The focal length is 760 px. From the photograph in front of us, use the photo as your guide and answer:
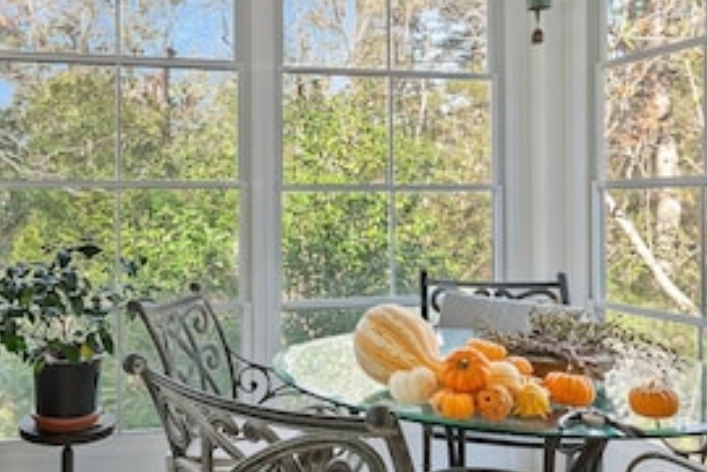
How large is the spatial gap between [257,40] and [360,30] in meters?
0.46

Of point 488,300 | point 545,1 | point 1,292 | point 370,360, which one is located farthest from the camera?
point 545,1

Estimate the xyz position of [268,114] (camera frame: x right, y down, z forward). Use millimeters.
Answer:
(-355, -490, 3025)

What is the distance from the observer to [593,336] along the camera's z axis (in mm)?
2083

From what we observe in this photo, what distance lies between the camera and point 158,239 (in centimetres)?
289

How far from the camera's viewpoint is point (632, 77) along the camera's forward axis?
3.15 m

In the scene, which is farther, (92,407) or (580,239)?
(580,239)

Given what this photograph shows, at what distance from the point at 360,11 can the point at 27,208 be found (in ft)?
5.19

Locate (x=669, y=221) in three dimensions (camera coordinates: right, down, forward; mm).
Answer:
(1114, -56, 2987)

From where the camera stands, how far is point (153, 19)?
287 cm

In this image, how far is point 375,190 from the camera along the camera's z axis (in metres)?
3.22

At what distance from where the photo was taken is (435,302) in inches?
122

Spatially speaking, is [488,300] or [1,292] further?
[488,300]

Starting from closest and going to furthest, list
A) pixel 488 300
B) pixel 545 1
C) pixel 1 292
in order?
1. pixel 1 292
2. pixel 488 300
3. pixel 545 1

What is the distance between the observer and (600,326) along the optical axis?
7.10ft

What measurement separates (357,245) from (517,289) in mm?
654

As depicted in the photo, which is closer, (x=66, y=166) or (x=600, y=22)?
(x=66, y=166)

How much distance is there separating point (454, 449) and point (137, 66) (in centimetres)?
184

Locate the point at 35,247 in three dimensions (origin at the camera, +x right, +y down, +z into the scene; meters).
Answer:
(-1.20, 0.04, 2.71)

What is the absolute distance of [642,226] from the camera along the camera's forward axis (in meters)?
3.11

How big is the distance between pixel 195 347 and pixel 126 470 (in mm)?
913

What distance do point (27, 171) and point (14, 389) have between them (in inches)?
32.3

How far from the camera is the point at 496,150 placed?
3467 mm
